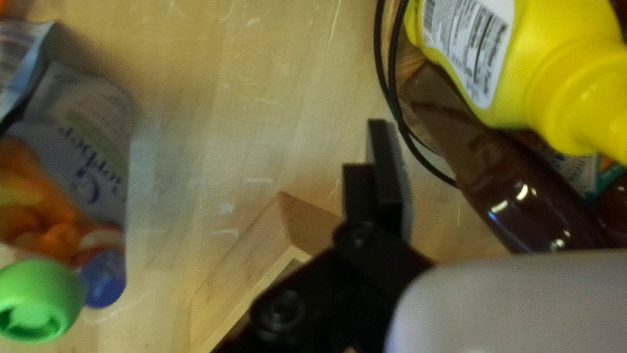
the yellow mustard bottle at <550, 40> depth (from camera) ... 18 centimetres
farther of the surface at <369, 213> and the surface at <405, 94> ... The surface at <405, 94>
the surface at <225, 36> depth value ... 30 centimetres
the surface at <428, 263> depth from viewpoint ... 11 centimetres
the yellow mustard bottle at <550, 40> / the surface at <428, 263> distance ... 11 centimetres
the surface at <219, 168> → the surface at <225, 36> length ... 9 centimetres
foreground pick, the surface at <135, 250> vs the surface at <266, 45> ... The surface at <266, 45>
